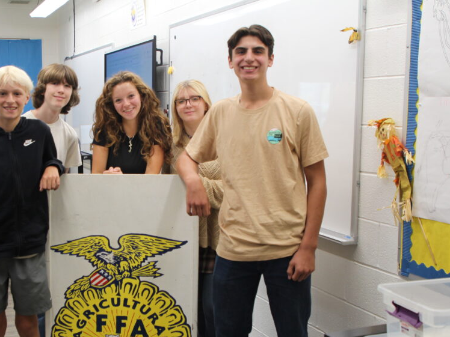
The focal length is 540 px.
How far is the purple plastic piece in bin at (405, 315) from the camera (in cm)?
114.2
